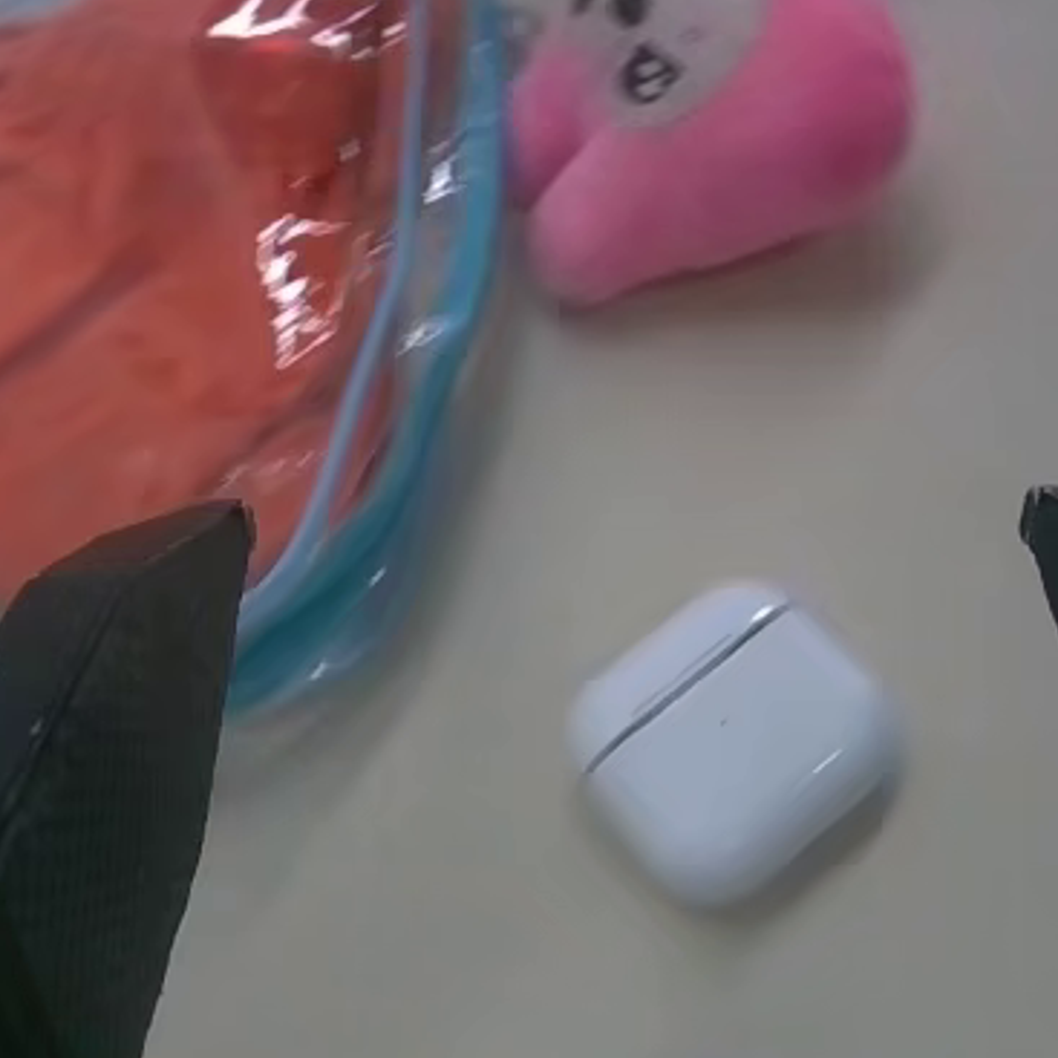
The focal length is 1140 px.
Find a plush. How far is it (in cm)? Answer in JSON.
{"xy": [707, 116], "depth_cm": 23.4}
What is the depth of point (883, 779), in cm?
20.1
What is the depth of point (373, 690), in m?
0.234
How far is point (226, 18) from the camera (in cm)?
30.3
